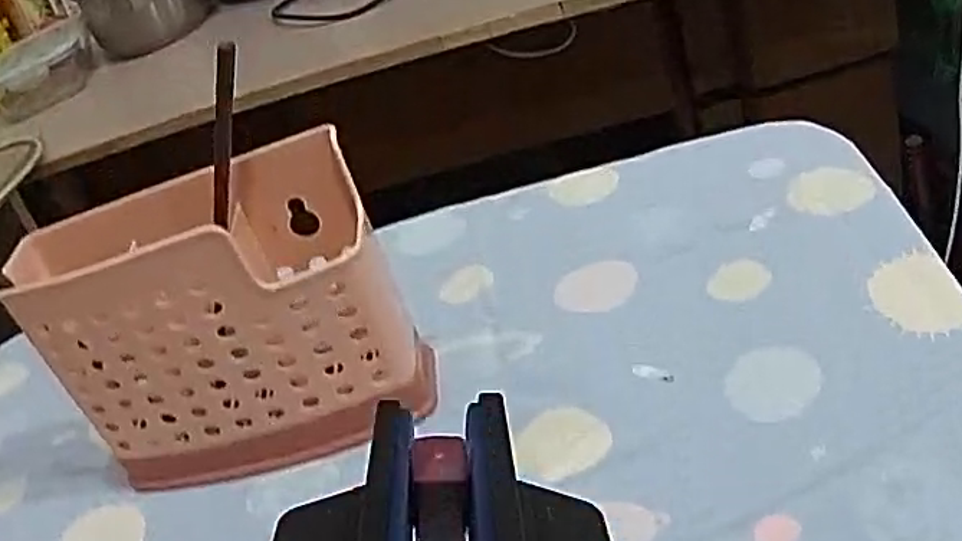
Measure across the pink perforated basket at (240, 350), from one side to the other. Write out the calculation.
Physical size ≈ 15.9 cm
Edge pixels: (163, 185), (269, 469)
Size in the image = sqrt((269 - 163)^2 + (469 - 185)^2) = 303 px
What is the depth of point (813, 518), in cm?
31.9
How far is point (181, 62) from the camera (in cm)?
102.3
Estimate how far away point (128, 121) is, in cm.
90.7
